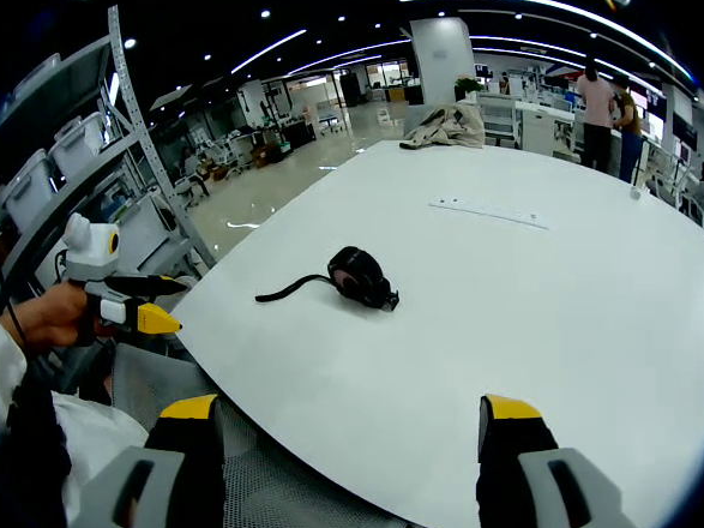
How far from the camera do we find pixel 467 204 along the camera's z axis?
56.2cm

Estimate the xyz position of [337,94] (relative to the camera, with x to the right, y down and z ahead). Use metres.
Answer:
(-0.362, -4.338, 5.428)

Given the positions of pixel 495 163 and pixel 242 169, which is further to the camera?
pixel 242 169

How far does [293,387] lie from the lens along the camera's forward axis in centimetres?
31.7

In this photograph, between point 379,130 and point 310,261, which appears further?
point 379,130

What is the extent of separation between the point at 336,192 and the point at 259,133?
4.679 metres

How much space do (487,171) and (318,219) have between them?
0.550 m

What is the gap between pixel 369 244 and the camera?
1.715ft

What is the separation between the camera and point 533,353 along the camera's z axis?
0.866 ft

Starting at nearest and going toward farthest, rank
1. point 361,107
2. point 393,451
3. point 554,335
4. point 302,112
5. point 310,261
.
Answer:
point 393,451 → point 554,335 → point 310,261 → point 302,112 → point 361,107

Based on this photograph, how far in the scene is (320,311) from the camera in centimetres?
41.4

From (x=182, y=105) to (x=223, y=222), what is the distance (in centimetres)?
457.9

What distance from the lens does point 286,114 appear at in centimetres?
494.3

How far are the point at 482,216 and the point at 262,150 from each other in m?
4.674

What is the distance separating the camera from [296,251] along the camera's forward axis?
56.9 centimetres

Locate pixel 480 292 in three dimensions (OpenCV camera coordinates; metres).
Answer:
(0.203, 0.042, 0.364)

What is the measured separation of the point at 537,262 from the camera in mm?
376

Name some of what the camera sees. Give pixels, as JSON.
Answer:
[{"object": "shelving rack", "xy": [127, 90]}]
